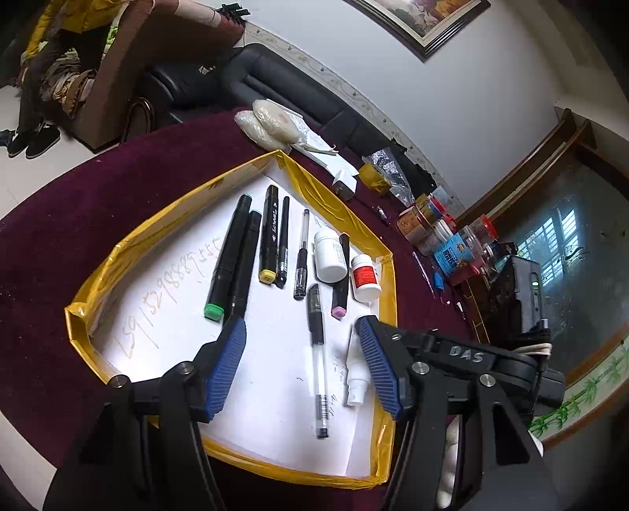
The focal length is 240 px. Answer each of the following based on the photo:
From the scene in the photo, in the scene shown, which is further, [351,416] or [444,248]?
[444,248]

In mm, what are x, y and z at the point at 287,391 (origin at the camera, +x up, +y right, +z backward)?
(-99, -11, -161)

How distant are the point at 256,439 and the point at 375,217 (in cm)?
50.2

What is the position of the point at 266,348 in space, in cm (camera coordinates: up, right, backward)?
(-6.8, -2.7, -17.3)

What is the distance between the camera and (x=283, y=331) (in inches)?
7.57

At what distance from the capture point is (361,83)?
1356 millimetres

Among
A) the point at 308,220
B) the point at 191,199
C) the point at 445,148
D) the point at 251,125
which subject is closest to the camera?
the point at 191,199

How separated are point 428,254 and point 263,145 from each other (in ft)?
1.78

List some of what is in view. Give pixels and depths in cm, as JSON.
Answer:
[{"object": "small spray bottle", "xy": [356, 374], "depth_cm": 19.3}]

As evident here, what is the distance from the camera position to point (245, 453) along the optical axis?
0.369 ft

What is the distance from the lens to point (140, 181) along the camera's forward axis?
0.17 m

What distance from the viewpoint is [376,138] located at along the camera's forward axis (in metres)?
1.44

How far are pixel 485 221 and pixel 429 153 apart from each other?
133.2cm

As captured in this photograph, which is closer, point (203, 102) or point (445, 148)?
point (203, 102)

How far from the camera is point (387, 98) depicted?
1.39 m

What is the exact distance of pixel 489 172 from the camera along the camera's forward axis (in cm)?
148.8

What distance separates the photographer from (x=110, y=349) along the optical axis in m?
0.10

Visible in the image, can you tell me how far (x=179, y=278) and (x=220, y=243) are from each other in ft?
0.18
